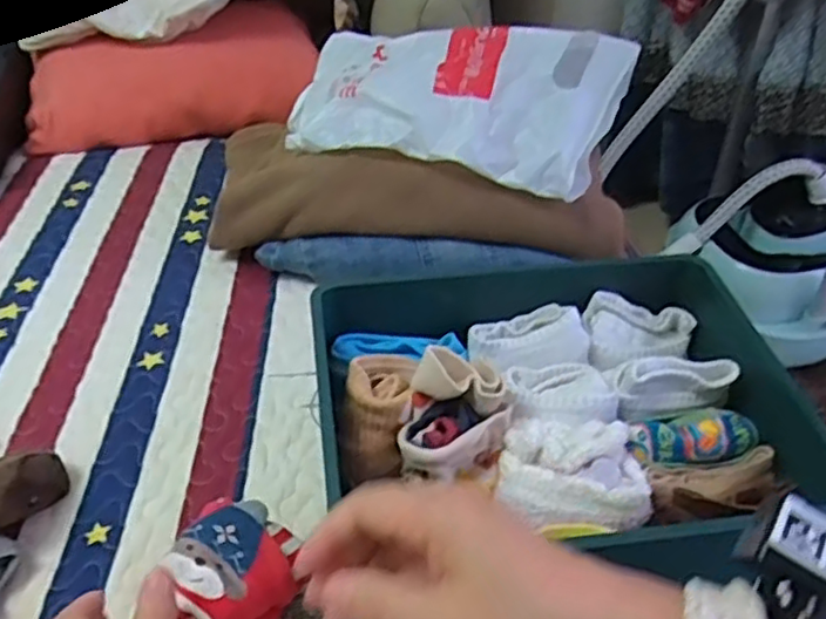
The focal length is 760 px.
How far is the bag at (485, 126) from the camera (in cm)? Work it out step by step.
Endpoints: (316, 65), (613, 124)
Actual size ≈ 28.8 cm
Apparent size = √((613 - 316)² + (124 - 65)²) = 303 px
Distance = focal length × actual size / apparent size = 760 × 28.8 / 303 = 72.2 cm
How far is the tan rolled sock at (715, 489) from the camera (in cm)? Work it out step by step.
Endpoints: (652, 502), (786, 482)
Actual size ≈ 8.5 cm
Apparent size = √((786 - 652)² + (502 - 482)²) = 135 px
Distance = focal length × actual size / apparent size = 760 × 8.5 / 135 = 47.9 cm
